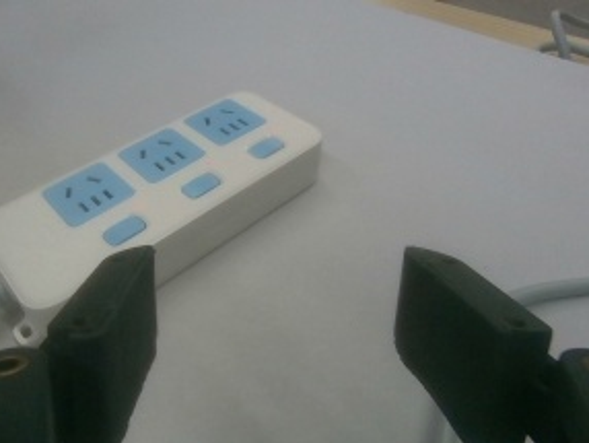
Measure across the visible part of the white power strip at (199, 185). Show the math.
Physical size ≈ 16.5 cm
Edge pixels: (6, 281), (316, 128)
Size in the image = √((316 − 6)² + (281 − 128)²) = 346 px
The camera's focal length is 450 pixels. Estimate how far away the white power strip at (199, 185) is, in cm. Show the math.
Distance from the camera = focal length × physical size / size in the image = 450 × 16.5 / 346 = 21.5 cm
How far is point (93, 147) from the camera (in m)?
0.284
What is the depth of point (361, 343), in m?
0.185
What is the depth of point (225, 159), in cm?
22.2
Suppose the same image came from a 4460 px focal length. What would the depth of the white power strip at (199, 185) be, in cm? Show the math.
Distance from the camera = focal length × physical size / size in the image = 4460 × 16.5 / 346 = 212.7 cm
